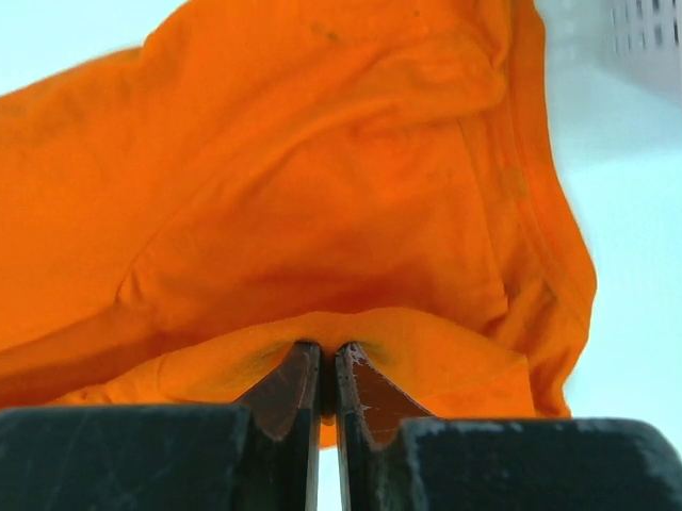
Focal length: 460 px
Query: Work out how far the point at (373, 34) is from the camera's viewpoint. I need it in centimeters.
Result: About 19.3 cm.
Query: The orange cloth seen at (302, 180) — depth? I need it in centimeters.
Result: About 21.2 cm.
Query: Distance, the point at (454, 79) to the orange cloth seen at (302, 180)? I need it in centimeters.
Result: About 7.8 cm.
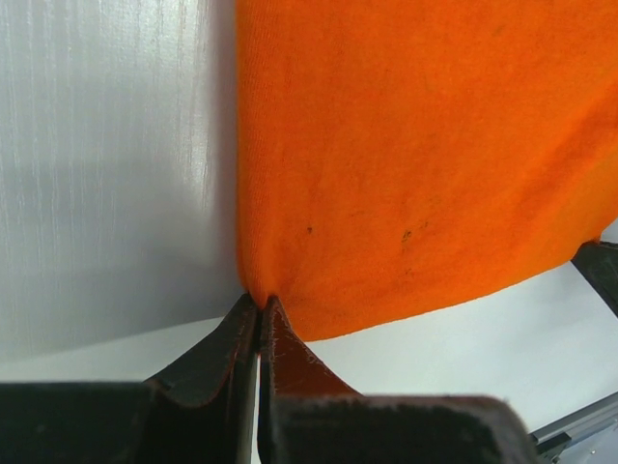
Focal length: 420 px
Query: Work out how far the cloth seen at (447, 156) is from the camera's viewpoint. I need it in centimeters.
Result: About 14.4 cm.
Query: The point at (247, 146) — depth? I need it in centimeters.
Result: About 11.0 cm.
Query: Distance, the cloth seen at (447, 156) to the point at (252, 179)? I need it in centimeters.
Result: About 7.0 cm.
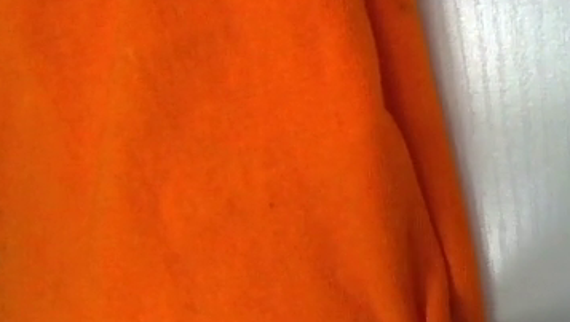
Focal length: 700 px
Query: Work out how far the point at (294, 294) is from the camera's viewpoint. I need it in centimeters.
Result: About 15.5 cm.
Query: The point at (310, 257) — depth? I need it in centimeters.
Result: About 15.0 cm.
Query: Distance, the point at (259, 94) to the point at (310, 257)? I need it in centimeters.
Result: About 3.5 cm.
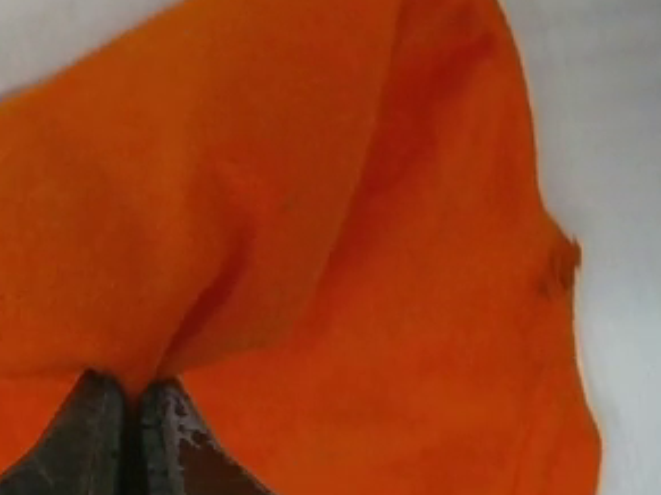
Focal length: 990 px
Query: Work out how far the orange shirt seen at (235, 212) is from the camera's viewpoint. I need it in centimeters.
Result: About 20.3 cm.
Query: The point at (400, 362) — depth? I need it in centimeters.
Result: About 24.0 cm.
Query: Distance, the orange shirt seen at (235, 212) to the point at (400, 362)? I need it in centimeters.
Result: About 6.1 cm.
